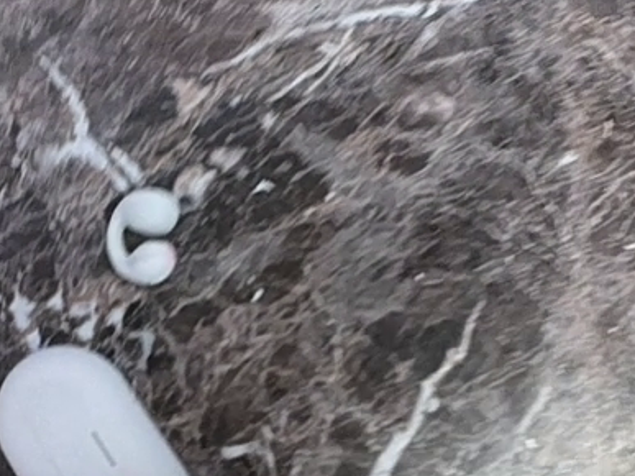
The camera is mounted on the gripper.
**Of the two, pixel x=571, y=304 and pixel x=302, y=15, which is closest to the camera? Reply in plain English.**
Of pixel x=571, y=304 and pixel x=302, y=15, the shallower in depth is pixel x=571, y=304.

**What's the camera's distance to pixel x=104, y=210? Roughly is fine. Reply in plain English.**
From the viewpoint of this photo, pixel x=104, y=210 is 0.17m away.

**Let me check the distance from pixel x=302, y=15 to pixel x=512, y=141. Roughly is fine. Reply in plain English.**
The 3D distance between pixel x=302, y=15 and pixel x=512, y=141 comes to 0.09m.

